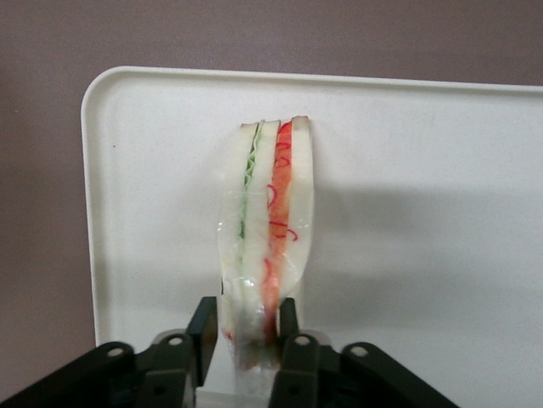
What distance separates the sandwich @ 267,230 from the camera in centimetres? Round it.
Roughly 16 cm.

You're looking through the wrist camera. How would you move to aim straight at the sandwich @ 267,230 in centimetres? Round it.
Shift it 1 cm right and 4 cm up.

